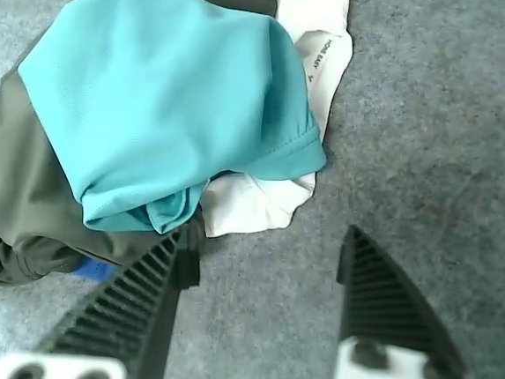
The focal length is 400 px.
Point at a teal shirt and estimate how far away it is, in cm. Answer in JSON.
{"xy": [161, 90], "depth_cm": 21.4}
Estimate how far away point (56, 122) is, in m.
0.224
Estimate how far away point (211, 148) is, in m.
0.208
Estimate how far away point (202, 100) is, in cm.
21.4
